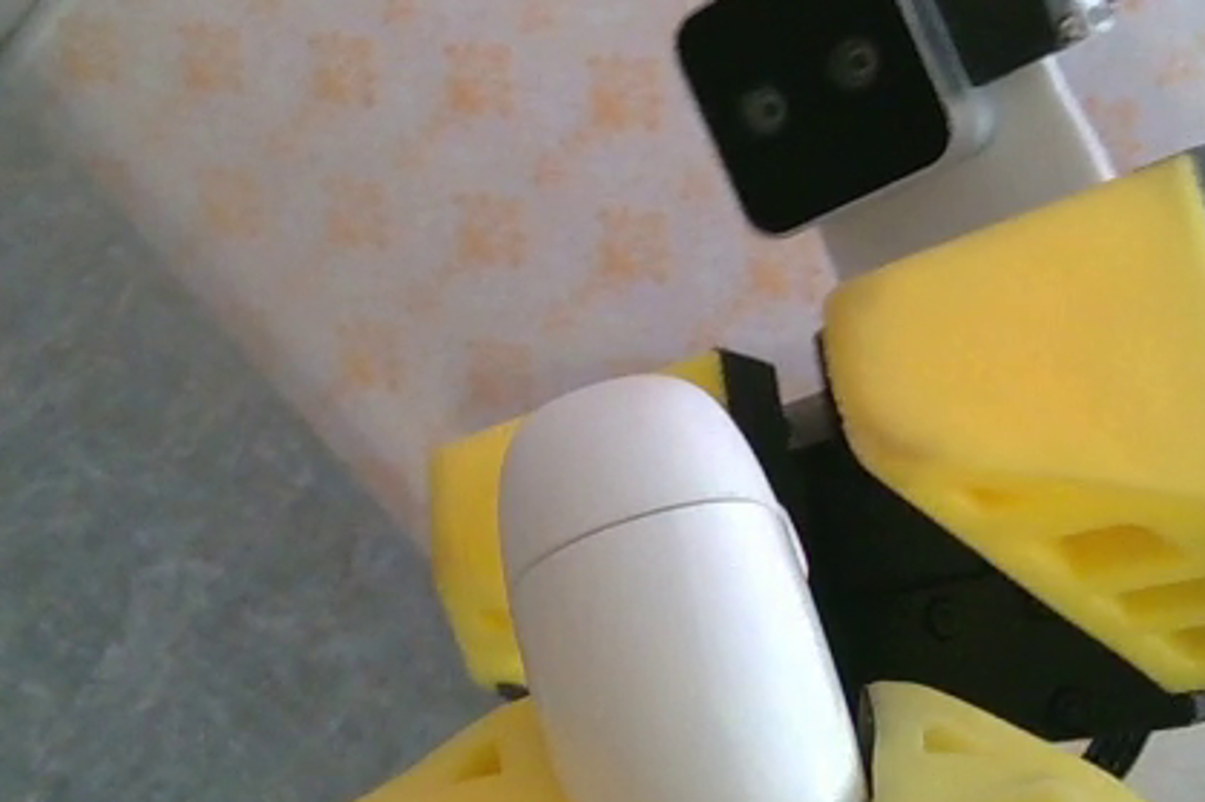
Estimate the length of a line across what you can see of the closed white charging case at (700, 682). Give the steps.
Real size ≈ 1.9 cm
Edges: (545, 728), (826, 646)
Apparent size = sqrt((826 - 545)^2 + (728 - 646)^2) = 293 px
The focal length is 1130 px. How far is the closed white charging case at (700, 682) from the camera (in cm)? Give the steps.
Distance = focal length * real size / apparent size = 1130 * 1.9 / 293 = 7.3 cm
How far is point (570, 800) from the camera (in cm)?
7.2
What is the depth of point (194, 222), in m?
0.769
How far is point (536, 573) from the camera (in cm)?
7.4
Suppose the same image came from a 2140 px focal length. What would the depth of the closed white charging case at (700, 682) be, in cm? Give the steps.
Distance = focal length * real size / apparent size = 2140 * 1.9 / 293 = 13.9 cm
